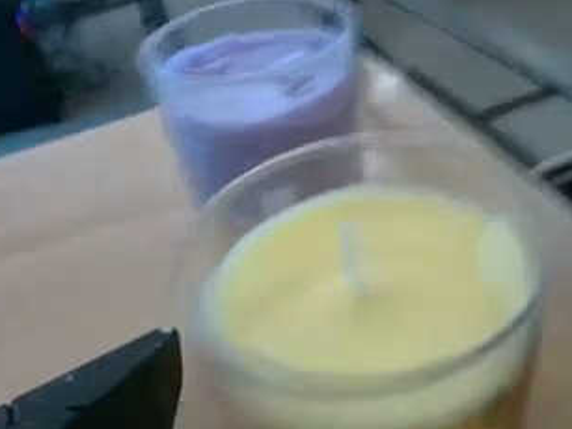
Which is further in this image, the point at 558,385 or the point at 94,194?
the point at 94,194

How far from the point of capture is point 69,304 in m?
0.142

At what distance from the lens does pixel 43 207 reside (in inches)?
7.04

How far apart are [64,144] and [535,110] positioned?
6.895 feet

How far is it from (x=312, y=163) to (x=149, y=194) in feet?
0.182

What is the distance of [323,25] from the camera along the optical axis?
157 millimetres

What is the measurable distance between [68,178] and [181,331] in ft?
0.275

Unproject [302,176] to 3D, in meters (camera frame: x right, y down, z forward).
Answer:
(0.004, -0.009, 0.141)

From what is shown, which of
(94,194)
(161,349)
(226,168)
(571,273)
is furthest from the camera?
(94,194)

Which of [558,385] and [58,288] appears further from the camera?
[58,288]

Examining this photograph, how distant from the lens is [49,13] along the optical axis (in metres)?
2.768

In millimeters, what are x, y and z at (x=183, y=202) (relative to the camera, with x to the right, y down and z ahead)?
(-28, -3, 169)

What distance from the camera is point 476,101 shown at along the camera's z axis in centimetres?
217.1

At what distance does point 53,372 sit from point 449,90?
7.492 feet

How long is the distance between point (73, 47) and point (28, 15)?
1.699 ft

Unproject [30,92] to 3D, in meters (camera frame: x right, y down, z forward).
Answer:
(-1.016, -0.483, 2.557)

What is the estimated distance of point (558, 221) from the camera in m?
0.136

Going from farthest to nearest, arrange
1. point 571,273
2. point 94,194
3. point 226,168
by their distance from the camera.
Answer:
1. point 94,194
2. point 226,168
3. point 571,273

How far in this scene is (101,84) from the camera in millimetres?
2779

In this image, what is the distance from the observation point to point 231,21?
16.6 cm

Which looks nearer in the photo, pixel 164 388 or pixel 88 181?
pixel 164 388

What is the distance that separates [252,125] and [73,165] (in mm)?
85

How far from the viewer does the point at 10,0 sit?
2.378 m
